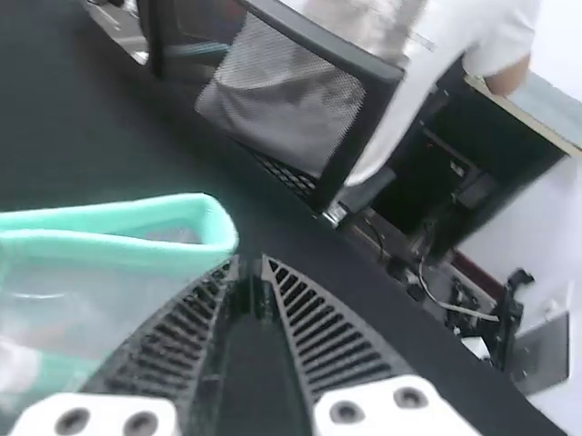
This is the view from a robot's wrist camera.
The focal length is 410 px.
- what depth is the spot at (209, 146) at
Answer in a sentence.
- The range from the camera to the spot at (209, 146) is 20.6 in.
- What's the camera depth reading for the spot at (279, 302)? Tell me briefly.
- The spot at (279, 302) sits 4.6 in from the camera.
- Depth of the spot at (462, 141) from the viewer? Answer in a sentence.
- The camera is separated from the spot at (462, 141) by 54.3 in.
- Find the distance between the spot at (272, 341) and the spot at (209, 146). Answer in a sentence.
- In the real scene, the spot at (272, 341) and the spot at (209, 146) are separated by 10.4 in, point to point.
